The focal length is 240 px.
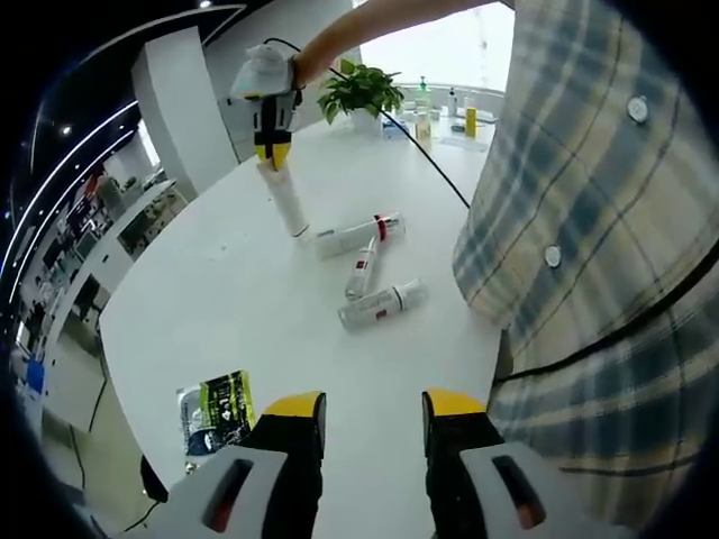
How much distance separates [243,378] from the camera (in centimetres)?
28.2

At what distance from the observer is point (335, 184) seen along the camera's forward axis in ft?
1.935

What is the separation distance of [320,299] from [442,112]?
146.8cm

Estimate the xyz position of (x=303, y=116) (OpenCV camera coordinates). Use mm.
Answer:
(-775, -1969, 2190)

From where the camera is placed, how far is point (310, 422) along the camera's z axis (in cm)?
7.8

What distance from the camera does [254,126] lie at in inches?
10.49

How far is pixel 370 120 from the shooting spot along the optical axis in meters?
0.864

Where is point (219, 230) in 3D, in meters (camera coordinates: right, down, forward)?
(-0.417, -0.148, 0.551)

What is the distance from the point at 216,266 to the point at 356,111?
2.907 ft

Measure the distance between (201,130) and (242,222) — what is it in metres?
2.386

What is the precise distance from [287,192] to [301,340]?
23.9 cm

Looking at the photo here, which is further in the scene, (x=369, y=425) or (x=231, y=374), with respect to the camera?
(x=231, y=374)

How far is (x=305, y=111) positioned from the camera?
2.142 m

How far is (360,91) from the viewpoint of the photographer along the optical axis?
0.742m

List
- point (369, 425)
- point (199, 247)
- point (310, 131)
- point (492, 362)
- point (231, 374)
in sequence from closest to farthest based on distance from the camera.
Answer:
point (369, 425)
point (492, 362)
point (231, 374)
point (199, 247)
point (310, 131)

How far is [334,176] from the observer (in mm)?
627

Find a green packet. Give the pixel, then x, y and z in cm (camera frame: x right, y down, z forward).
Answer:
(217, 407), at (-21.7, 17.5, 25.2)

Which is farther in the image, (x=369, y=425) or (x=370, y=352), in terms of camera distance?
(x=370, y=352)
